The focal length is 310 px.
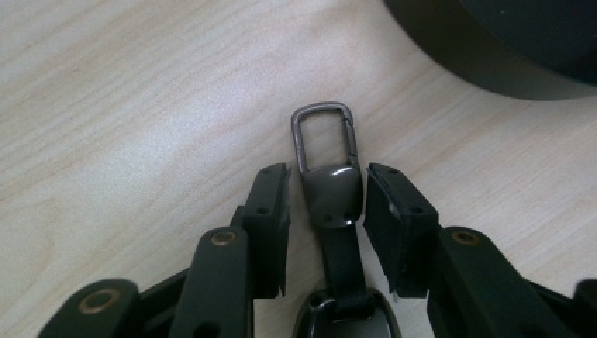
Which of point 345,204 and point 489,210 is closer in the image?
point 345,204

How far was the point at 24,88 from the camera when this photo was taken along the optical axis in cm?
10.1

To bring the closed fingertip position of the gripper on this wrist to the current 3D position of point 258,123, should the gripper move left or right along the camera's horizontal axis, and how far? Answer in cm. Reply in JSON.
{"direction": "left", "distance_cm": 2.4}

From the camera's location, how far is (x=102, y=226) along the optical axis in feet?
0.355

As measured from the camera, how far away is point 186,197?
0.109 meters

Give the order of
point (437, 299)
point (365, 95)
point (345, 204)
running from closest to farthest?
point (437, 299), point (345, 204), point (365, 95)

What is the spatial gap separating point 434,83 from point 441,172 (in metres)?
0.033

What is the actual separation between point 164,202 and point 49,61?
5.9 centimetres

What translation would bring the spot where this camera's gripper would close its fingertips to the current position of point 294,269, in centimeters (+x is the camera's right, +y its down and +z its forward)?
(-1.1, 3.0, 0.1)

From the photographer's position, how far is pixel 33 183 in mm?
105

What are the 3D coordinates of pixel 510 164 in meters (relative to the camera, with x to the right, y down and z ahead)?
(0.081, -0.002, 0.116)

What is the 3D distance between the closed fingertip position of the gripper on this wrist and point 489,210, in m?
0.065

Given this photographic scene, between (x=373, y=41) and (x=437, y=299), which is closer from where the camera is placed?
(x=437, y=299)

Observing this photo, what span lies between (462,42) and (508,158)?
5.2cm

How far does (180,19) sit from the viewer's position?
10.1cm

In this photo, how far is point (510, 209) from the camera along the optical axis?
118mm

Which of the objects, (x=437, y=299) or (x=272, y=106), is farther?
(x=272, y=106)

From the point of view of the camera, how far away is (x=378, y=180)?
0.085 m

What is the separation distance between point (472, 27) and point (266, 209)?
74 mm

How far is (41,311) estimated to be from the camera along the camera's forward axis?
11.1 centimetres

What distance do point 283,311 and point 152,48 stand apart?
106mm

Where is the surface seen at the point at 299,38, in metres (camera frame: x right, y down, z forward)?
(0.000, -0.045, 0.105)

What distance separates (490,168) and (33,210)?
16.7cm

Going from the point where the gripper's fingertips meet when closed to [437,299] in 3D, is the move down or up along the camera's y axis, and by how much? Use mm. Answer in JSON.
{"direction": "down", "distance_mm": 22}

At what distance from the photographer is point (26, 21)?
99mm

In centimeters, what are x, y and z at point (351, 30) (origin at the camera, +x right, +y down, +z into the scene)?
(1.8, -4.8, 10.6)

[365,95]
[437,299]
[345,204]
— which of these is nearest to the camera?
[437,299]
